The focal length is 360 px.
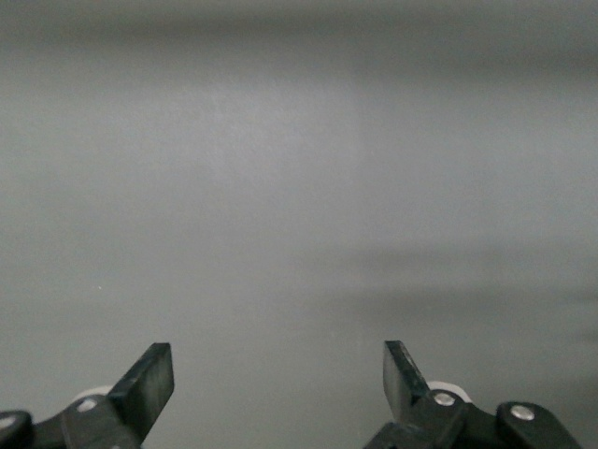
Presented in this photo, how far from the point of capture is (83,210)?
1.880 ft

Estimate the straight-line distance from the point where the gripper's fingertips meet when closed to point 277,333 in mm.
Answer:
431

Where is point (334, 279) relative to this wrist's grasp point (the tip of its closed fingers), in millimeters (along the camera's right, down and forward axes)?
(62, 16, 399)

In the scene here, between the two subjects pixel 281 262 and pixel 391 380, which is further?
pixel 281 262

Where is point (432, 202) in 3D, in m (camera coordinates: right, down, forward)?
(0.194, -0.039, 0.538)

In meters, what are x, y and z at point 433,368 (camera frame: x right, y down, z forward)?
(0.208, 0.221, 0.572)

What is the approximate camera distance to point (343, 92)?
0.523m

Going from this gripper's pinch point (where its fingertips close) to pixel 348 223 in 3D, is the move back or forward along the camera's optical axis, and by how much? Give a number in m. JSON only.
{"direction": "forward", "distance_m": 0.385}

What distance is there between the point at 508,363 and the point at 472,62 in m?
0.457

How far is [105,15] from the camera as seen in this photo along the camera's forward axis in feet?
1.735

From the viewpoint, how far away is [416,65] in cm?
51.2

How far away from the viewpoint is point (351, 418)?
592mm

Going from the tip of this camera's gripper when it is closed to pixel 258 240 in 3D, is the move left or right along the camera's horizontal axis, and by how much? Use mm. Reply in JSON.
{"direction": "left", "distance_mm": 57}

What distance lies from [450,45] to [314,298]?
1.375 feet

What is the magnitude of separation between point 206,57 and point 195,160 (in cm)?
15.0

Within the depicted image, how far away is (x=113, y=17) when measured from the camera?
528 mm

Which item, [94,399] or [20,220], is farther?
[20,220]

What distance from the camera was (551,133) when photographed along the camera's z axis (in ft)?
1.684

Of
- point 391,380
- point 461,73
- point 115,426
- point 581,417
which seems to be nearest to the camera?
point 115,426

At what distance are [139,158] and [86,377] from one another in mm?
385

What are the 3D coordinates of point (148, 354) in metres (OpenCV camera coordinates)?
(-0.060, 0.049, 0.140)

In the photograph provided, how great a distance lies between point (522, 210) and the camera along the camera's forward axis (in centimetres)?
53.1

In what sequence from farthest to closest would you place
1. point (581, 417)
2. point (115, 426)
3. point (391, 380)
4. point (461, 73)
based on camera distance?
point (581, 417) > point (461, 73) > point (391, 380) > point (115, 426)

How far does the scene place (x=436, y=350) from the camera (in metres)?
0.568

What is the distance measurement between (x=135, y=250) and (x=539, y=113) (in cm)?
64.0

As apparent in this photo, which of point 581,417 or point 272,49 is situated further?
point 581,417

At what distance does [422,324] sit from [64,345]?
0.595 meters
